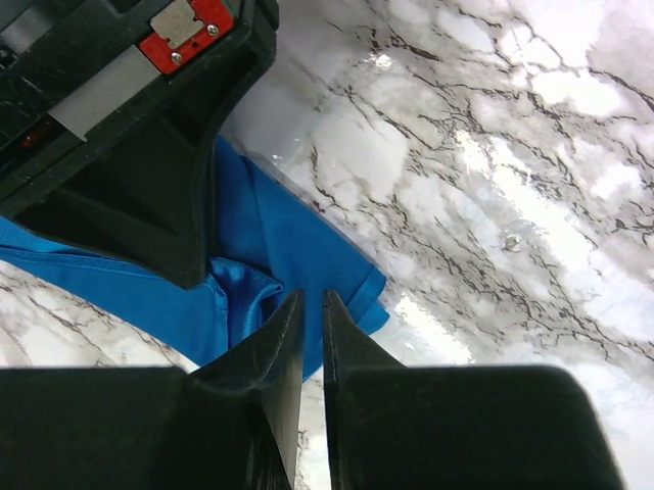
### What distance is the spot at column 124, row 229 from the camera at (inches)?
Roughly 5.9 inches.

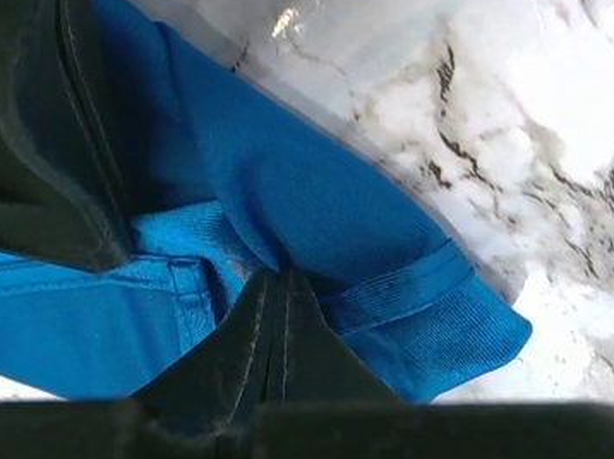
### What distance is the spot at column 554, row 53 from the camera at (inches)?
Roughly 4.9 inches.

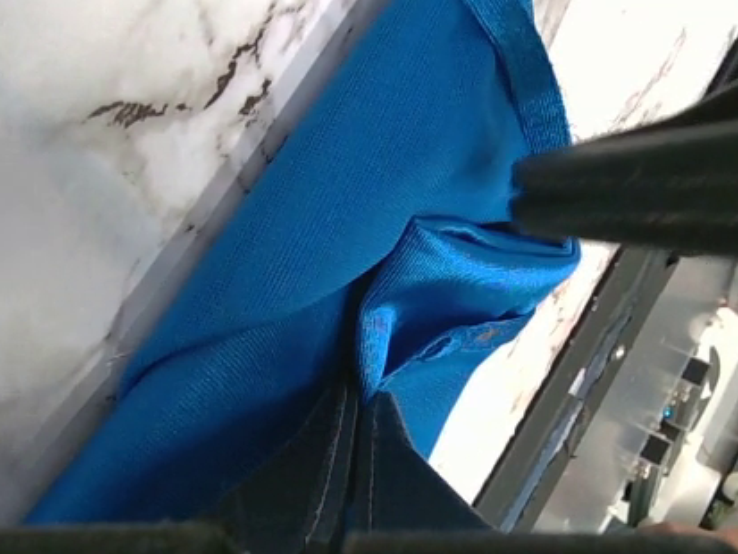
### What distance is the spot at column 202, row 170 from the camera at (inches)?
Roughly 3.9 inches.

